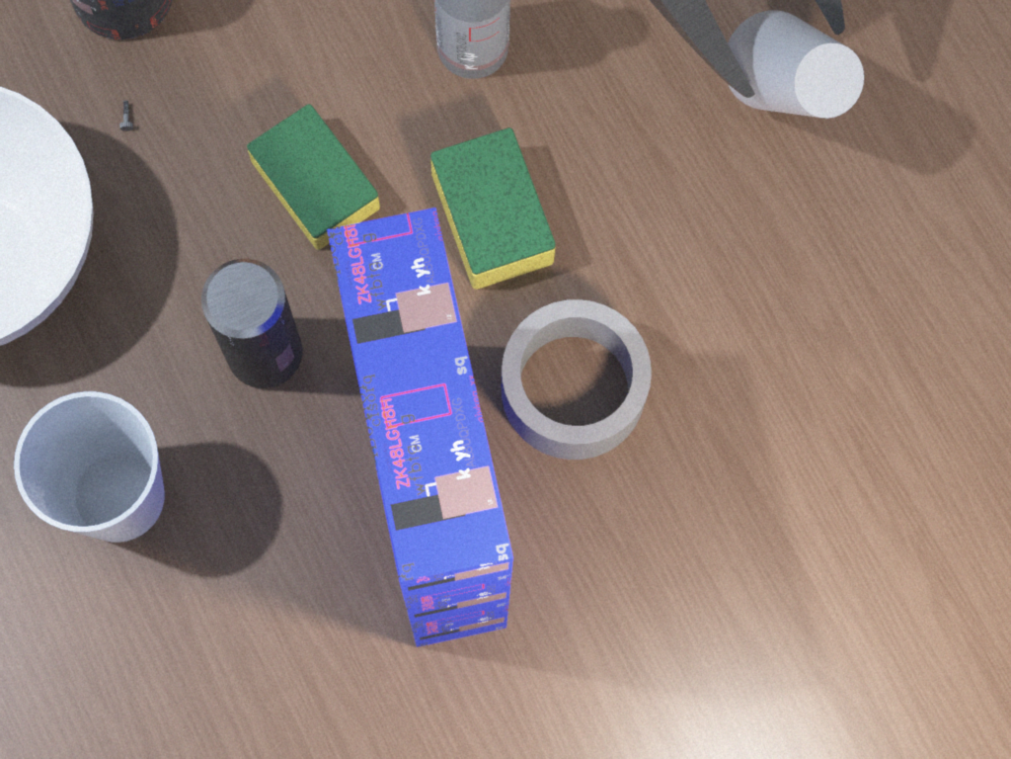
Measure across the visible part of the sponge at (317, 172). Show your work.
Physical size ≈ 5.8 cm
Edges: (281, 200), (346, 151)
Size in pixels = √((346 - 281)² + (200 - 151)²) = 81 px
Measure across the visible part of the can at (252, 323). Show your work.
Physical size ≈ 5.1 cm
Edges: (214, 336), (290, 311)
Size in pixels = √((290 - 214)² + (336 - 311)²) = 80 px
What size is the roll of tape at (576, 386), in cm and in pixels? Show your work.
Physical size ≈ 10.8 cm
Edges: (576, 299), (576, 459)
Size in pixels = 459 - 299 = 160 px
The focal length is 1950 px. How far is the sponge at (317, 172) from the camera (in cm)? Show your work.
Depth = focal length · physical size / size in pixels = 1950 · 5.8 / 81 = 139.6 cm
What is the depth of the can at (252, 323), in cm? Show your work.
Depth = focal length · physical size / size in pixels = 1950 · 5.1 / 80 = 124.3 cm
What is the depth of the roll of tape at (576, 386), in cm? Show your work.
Depth = focal length · physical size / size in pixels = 1950 · 10.8 / 160 = 131.6 cm
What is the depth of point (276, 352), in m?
1.282
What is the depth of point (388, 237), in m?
1.087
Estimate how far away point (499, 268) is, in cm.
134.6
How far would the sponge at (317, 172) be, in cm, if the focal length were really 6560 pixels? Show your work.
Depth = focal length · physical size / size in pixels = 6560 · 5.8 / 81 = 469.7 cm
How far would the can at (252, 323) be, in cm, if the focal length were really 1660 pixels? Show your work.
Depth = focal length · physical size / size in pixels = 1660 · 5.1 / 80 = 105.8 cm
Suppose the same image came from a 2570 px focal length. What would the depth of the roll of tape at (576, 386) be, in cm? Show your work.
Depth = focal length · physical size / size in pixels = 2570 · 10.8 / 160 = 173.5 cm
